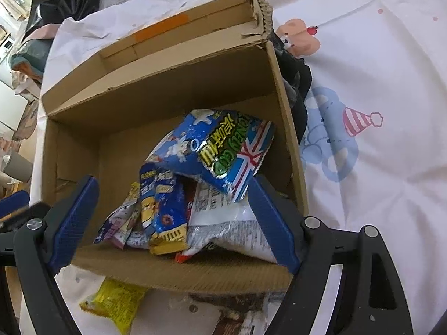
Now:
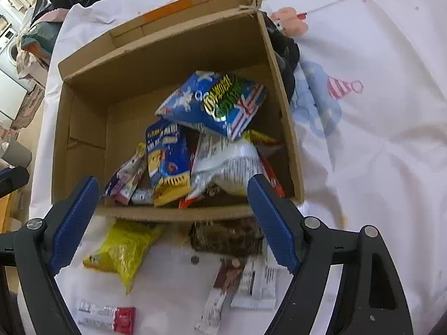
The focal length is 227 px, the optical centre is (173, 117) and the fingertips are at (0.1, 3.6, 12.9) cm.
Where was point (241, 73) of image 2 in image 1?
[246, 108]
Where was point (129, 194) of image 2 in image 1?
[123, 238]
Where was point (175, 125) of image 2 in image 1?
[169, 172]
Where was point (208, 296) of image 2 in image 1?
out of view
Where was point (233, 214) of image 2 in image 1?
[233, 276]
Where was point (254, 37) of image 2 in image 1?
[262, 68]
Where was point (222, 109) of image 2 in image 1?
[222, 162]
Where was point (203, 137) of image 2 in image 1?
[201, 185]
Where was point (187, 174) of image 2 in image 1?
[183, 228]
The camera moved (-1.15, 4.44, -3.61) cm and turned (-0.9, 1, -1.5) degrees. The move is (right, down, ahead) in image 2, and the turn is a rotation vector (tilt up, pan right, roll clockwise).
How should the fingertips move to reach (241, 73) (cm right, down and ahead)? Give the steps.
Match in image 1: (246, 108)
Lens distortion: small
With the camera's turn undone = (246, 108) rotated by (0.9, -1, 1.5) degrees = (242, 106)
Shift in y = 106 − 73 = 33 px
Pixels from centre = 106 − 117 = -11 px
Depth = (focal length × move down − pixels from centre × move ahead) / shift = (227 × 4.44 − (-11) × (-3.61)) / 33 = (1007.88 − 39.71) / 33 = 968.17 / 33 = 29.3 cm
Right of the camera ≈ 9.3 cm
Down from the camera ≈ -6.0 cm
Offset = (right, down, depth) − fingertips = (9.3, -6.0, 29.3) − (0.1, 3.6, 12.9) = (9.2, -9.6, 16.4) cm
Between the fingers? no
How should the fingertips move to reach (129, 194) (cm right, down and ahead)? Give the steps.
Match in image 1: (123, 238)
Lens distortion: too large to triangulate
Depth by eye ≈ 28.9 cm
Right of the camera ≈ -5.9 cm
Down from the camera ≈ 10.4 cm
Offset = (right, down, depth) − fingertips = (-5.9, 10.4, 28.9) − (0.1, 3.6, 12.9) = (-6.0, 6.8, 16.0) cm
Between the fingers? no
